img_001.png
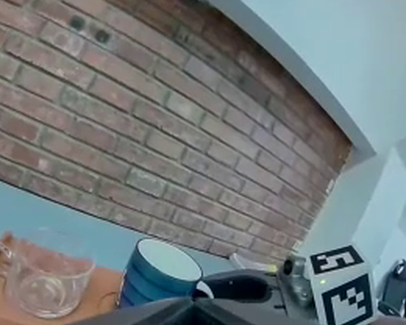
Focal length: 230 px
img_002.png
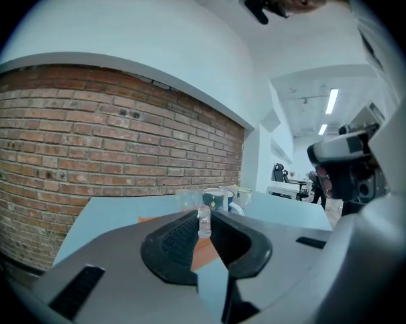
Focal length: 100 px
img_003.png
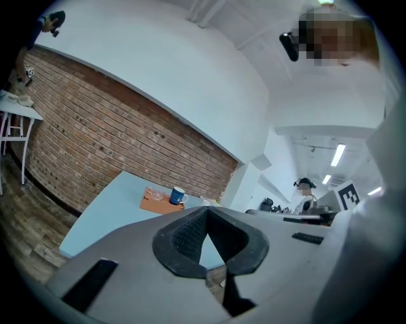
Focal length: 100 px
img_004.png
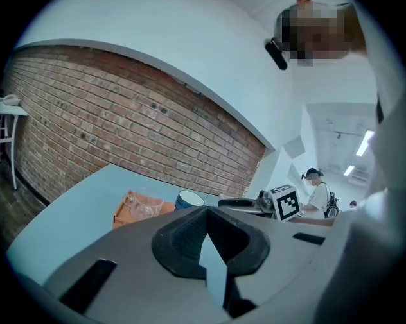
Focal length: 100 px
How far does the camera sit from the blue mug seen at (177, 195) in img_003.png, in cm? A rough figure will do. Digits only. 51
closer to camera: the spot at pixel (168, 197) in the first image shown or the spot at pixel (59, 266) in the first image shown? spot at pixel (59, 266) in the first image shown
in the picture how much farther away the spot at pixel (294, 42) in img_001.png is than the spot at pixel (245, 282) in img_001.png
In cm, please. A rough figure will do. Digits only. 34
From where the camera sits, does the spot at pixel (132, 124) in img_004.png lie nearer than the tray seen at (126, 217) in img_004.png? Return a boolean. false
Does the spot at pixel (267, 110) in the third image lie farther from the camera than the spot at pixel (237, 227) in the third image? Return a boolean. true
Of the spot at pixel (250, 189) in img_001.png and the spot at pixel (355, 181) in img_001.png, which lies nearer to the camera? spot at pixel (250, 189) in img_001.png
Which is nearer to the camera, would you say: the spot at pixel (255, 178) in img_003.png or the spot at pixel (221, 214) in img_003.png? spot at pixel (221, 214) in img_003.png
